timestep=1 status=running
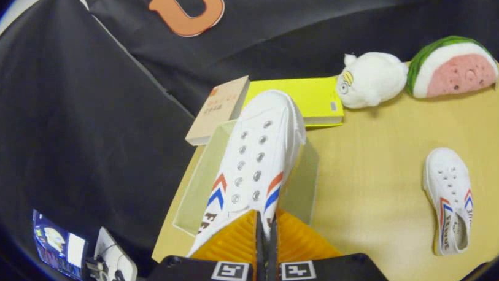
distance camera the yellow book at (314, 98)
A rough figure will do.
About 19 inches.

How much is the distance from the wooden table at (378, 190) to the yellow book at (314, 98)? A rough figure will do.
approx 12 inches

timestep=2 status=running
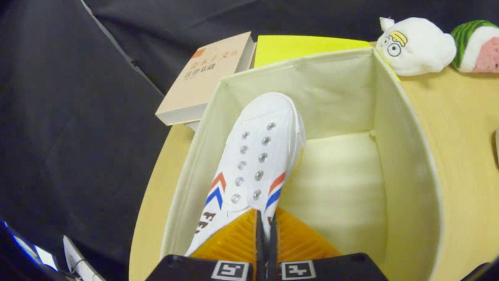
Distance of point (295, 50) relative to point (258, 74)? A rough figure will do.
Around 7 inches, point to point.

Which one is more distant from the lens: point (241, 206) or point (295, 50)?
point (295, 50)

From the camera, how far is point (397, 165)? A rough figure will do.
Depth: 6 inches.

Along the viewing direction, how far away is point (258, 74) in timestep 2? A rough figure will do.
Looks like 9 inches.

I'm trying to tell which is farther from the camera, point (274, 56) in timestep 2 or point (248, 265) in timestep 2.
Point (274, 56) in timestep 2 sits farther back.

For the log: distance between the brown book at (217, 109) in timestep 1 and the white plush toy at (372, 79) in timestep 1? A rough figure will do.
Best guess: 17 inches.

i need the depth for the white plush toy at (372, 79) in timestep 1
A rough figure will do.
Estimated at 14 inches.

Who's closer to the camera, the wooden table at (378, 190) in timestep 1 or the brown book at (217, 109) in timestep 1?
The wooden table is nearer the lens.

